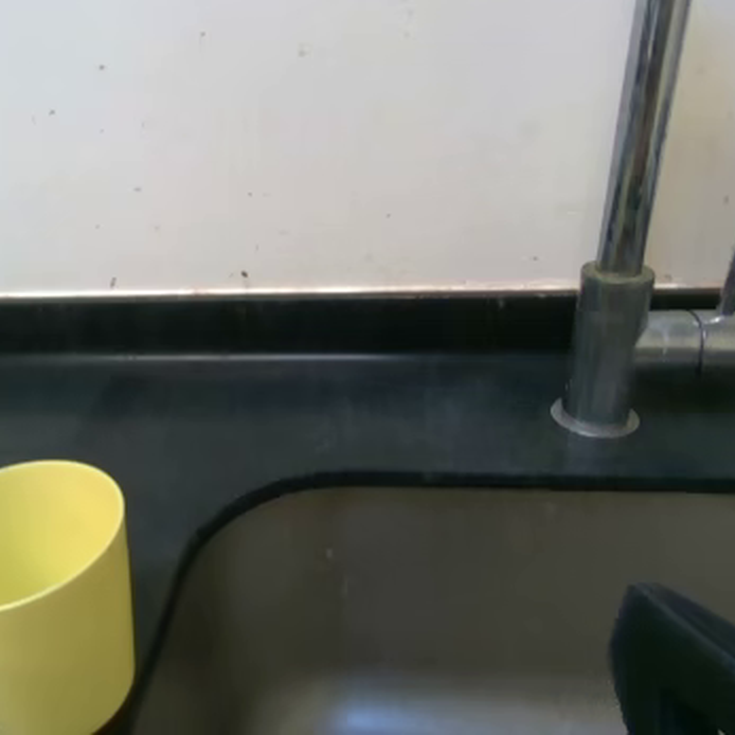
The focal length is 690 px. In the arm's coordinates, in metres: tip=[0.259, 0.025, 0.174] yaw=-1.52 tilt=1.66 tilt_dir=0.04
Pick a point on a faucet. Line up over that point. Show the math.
Faucet: at (630, 208)
Where the gripper would land: below the picture
Error right in the picture ≈ 0.153 m
Error up in the picture ≈ 0.278 m
Picture right, in the arm's axes = (cos(yaw), sin(yaw)) = (cos(-1.52), sin(-1.52)) = (0.051, -0.999)
Picture up, in the arm's axes = (-sin(yaw), cos(yaw)) = (0.999, 0.051)
Move = error right * picture right + error up * picture up = 0.153 * (0.051, -0.999) + 0.278 * (0.999, 0.051) = (0.286, -0.139) m
Goal = tip + move = (0.259, 0.025) + (0.286, -0.139) = (0.545, -0.114) m
Length of the move = sqrt(0.286^2 + (-0.139)^2) = 0.318 m
Lined up before the move (within 0.02 m)? 0.318 >= 0.02, so no
